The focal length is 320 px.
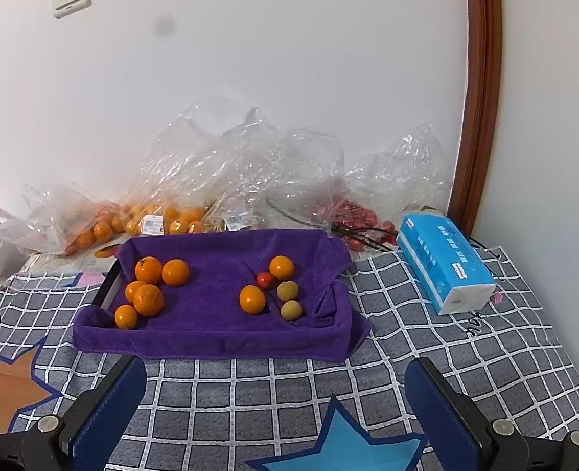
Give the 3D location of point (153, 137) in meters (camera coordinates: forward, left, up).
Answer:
(0.555, 0.262, 0.196)

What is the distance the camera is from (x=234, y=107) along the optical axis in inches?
21.46

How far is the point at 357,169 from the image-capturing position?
22.78 inches

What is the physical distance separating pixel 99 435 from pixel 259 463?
0.220 meters

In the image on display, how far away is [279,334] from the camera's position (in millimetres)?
319

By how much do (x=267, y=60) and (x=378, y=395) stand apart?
54.1 centimetres

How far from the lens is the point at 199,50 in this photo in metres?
0.481

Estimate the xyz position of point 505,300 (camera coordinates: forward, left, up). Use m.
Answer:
(0.394, -0.334, -0.089)

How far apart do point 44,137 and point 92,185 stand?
16.8 centimetres

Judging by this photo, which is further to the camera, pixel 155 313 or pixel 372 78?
pixel 372 78

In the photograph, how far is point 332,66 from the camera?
51.9 centimetres

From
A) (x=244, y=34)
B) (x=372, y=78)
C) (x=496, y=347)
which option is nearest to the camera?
(x=496, y=347)

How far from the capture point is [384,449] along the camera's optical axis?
0.232m

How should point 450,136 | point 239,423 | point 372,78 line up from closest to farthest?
point 239,423 → point 372,78 → point 450,136

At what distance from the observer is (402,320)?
36.1 cm

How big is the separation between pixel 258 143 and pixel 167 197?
209mm

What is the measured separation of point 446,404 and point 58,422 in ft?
0.359

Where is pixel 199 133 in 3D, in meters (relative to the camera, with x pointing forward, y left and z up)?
(0.479, 0.143, 0.168)

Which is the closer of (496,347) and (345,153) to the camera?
(496,347)

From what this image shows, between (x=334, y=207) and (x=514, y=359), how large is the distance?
1.138 feet

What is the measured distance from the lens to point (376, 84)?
54.0 cm

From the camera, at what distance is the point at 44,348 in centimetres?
31.7

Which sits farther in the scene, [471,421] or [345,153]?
[345,153]
